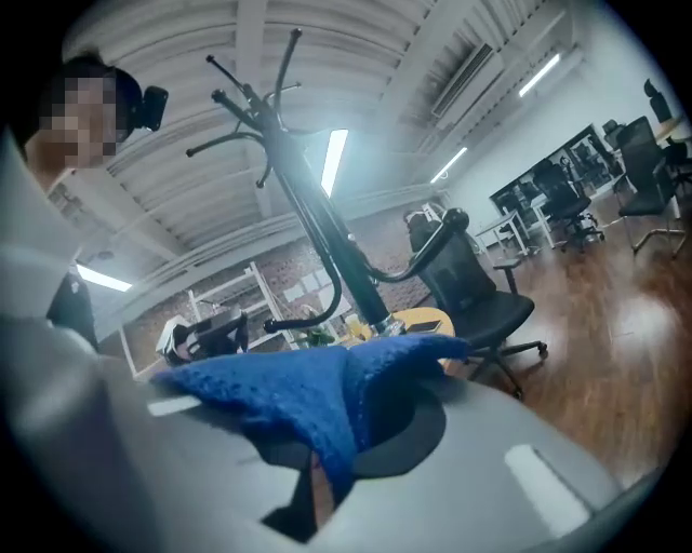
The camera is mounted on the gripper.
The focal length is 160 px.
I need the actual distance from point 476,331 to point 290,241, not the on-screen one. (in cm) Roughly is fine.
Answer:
Approximately 302 centimetres
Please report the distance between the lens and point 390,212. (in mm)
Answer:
Approximately 3990 millimetres
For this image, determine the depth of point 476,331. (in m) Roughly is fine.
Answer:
Approximately 0.75 metres
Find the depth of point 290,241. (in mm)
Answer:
Approximately 2970 millimetres
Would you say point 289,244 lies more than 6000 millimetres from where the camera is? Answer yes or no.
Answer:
No
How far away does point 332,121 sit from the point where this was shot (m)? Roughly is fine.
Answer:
Approximately 1.66 metres
